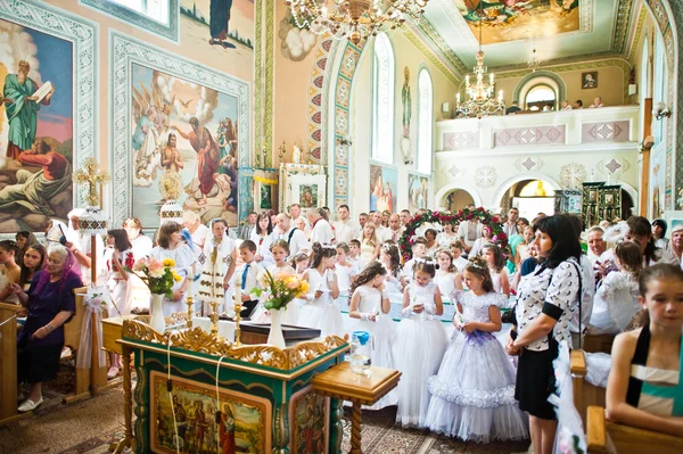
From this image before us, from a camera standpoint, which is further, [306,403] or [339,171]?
[339,171]

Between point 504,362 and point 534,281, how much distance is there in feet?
4.18

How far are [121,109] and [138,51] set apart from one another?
4.15ft

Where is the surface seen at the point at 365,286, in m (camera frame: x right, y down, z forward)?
(0.25, 0.61, 4.68)

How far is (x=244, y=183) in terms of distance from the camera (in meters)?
11.5

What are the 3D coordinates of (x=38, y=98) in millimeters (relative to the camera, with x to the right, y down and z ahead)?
(-4865, -2063, 7301)

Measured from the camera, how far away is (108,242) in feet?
19.8

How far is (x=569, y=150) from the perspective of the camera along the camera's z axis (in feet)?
58.4

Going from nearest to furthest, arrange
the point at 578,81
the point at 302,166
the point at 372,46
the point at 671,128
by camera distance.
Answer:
1. the point at 671,128
2. the point at 302,166
3. the point at 372,46
4. the point at 578,81

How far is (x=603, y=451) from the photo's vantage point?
1821 millimetres

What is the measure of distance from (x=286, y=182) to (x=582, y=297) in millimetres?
9271

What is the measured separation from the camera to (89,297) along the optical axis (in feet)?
15.7

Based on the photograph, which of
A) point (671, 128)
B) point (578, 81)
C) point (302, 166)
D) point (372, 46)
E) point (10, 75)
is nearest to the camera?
point (10, 75)

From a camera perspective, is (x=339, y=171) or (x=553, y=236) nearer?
(x=553, y=236)

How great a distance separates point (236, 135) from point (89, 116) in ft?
12.5

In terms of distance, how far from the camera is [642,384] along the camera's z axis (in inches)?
79.0

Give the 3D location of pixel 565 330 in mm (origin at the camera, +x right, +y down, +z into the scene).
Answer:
(1438, 666, 2928)

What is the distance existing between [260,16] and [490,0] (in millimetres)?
7595

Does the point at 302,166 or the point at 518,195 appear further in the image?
the point at 518,195

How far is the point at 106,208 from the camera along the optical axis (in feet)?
27.6

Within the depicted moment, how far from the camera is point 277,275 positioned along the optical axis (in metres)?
3.12

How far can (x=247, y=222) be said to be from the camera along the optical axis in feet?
37.5

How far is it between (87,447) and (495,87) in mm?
22665
